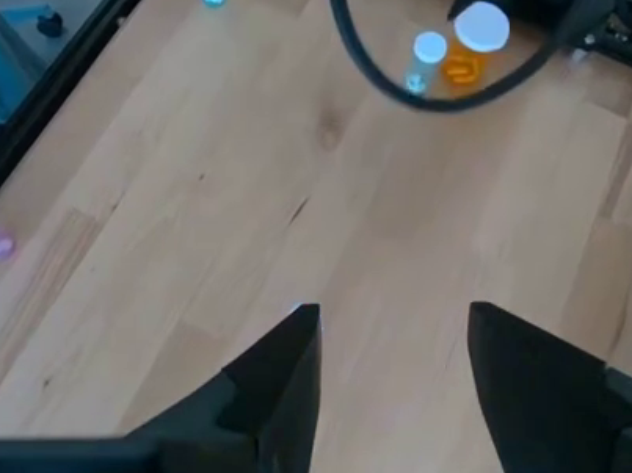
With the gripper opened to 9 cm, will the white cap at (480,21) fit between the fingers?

yep

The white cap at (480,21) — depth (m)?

about 0.425 m

